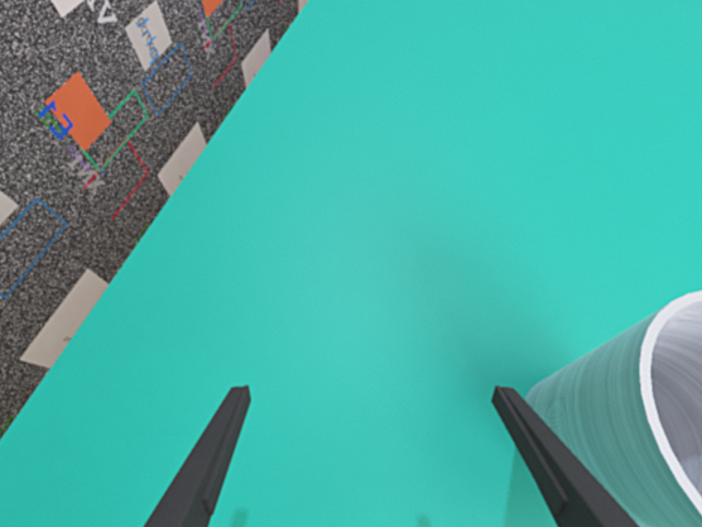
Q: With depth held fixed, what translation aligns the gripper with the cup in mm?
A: Aiming the tool tip at the cup without moving forward requires 151 mm right and 42 mm down.
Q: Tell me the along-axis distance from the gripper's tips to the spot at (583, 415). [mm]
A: The forward distance from the fingertips along the gripper's axis to the spot at (583, 415) is 9 mm.
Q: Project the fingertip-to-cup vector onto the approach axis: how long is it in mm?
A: Measured along the approach axis, the fingertips are short of the cup by 29 mm.
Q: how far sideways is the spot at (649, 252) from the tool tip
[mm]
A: The sideways correction needed to align the end effector with the spot at (649, 252) is 208 mm right.
